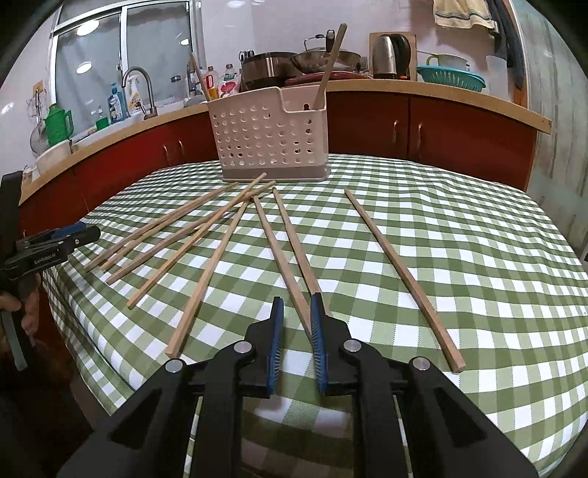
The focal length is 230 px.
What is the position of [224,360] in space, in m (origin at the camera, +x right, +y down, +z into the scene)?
(-0.024, 0.038, 0.068)

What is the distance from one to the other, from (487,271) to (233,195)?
322 millimetres

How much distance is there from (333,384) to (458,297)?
0.12 metres

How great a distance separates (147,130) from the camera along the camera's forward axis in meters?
0.61

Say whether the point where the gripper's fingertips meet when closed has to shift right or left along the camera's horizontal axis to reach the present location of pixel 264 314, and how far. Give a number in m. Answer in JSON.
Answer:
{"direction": "left", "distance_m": 0.021}

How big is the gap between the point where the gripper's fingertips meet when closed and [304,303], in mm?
13

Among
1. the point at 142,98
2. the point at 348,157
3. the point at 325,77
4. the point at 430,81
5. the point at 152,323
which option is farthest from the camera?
the point at 142,98

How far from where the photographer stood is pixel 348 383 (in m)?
0.06

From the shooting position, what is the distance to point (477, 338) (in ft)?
0.32

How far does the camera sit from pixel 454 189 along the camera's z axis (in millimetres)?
280

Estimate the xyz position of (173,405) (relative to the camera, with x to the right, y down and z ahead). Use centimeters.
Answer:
(-3.5, 4.5, 4.6)

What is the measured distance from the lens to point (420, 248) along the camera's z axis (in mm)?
177

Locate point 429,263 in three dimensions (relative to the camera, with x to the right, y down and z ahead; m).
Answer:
(0.109, 0.012, 0.161)

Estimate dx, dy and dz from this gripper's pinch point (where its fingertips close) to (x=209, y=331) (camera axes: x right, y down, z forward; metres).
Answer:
(-0.057, 0.017, 0.003)

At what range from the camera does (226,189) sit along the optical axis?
332 mm

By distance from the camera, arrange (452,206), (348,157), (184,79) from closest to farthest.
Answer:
1. (452,206)
2. (348,157)
3. (184,79)

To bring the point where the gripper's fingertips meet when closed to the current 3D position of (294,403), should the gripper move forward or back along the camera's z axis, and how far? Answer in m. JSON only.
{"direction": "back", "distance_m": 0.037}

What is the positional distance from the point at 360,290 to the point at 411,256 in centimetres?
6.1

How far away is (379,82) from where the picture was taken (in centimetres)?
46.7

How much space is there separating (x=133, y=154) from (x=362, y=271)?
2.800ft

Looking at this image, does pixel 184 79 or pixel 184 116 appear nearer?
pixel 184 116

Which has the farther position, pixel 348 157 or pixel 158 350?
pixel 348 157

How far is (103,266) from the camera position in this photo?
19.5 centimetres

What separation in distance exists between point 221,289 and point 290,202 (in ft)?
0.49

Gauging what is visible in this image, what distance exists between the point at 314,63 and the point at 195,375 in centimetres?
106.7

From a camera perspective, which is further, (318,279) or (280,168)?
(280,168)

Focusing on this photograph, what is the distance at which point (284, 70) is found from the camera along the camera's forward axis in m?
0.86
